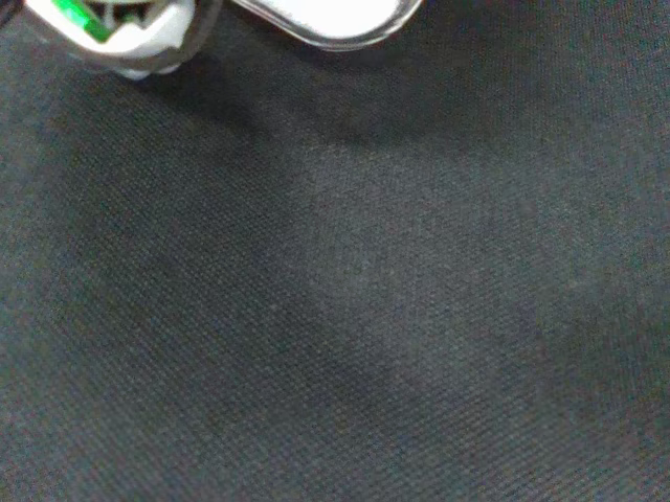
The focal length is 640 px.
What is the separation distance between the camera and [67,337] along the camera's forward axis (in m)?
0.09

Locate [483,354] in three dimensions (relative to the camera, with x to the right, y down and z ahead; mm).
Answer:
(21, 15, 93)

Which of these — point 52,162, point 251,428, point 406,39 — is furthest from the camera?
point 406,39

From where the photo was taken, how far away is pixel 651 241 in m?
0.11

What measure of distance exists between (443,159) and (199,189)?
0.04m

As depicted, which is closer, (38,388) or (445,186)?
(38,388)

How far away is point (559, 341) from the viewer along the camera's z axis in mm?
95

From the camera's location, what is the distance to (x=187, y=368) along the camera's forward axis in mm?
88

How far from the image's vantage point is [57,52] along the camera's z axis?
12.0 cm

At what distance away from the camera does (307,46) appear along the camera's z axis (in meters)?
0.13

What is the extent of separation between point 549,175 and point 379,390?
0.05m

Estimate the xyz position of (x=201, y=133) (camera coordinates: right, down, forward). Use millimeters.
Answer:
(-24, -21, 112)

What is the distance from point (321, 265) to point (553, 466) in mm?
43

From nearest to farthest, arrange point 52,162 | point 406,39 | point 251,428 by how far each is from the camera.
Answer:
point 251,428, point 52,162, point 406,39

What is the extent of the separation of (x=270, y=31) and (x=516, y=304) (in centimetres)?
7.2

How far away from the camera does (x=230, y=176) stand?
10.7 cm

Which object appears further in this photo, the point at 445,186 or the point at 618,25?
the point at 618,25

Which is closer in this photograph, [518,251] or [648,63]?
[518,251]

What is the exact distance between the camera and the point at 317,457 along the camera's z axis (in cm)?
8.3

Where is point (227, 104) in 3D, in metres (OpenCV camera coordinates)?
(-0.020, -0.027, 0.116)

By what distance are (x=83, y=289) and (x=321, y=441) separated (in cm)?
4.1

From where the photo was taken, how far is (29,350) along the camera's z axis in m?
0.09
